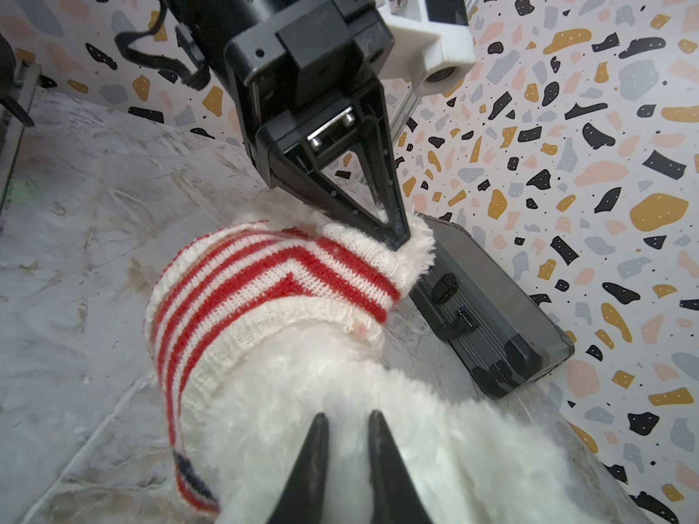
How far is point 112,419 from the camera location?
8.17 inches

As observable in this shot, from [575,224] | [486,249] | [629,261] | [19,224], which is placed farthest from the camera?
[486,249]

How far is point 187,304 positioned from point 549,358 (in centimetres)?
47.5

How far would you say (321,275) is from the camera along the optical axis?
14.0 centimetres

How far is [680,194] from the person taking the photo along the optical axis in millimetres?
467

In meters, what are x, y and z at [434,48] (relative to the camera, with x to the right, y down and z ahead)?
(0.048, -0.112, 0.164)

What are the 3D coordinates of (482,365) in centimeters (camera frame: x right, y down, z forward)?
(20.1, 14.6, 44.7)

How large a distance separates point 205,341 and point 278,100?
0.335 ft

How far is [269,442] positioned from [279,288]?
0.188ft

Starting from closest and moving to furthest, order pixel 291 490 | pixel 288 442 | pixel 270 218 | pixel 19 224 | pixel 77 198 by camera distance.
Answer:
pixel 291 490 < pixel 288 442 < pixel 270 218 < pixel 19 224 < pixel 77 198

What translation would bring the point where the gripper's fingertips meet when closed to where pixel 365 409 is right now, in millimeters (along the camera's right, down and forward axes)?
(7, -2, 6)

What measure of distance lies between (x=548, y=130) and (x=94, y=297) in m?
0.77

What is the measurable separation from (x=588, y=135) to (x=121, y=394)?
76.8 centimetres

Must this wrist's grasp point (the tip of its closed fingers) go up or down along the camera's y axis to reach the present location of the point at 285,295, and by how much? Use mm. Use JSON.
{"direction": "up", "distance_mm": 35}

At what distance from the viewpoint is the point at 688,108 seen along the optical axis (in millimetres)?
464

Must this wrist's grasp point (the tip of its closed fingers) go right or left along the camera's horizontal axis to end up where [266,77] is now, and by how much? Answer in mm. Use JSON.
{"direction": "left", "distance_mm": 30}

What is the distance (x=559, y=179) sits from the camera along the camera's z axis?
1.911ft

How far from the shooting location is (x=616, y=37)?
20.75 inches

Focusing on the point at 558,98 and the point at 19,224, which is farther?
the point at 558,98

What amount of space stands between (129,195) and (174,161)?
0.12 m

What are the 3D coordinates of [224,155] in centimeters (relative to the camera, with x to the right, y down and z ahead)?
(-23.8, -19.1, 56.1)

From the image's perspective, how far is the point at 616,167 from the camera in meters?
0.52

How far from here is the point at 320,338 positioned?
0.12m

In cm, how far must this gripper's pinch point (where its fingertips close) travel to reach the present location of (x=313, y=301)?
5.4

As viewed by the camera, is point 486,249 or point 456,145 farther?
point 456,145

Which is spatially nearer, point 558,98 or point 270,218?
point 270,218

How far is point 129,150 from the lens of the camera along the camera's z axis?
1.397 feet
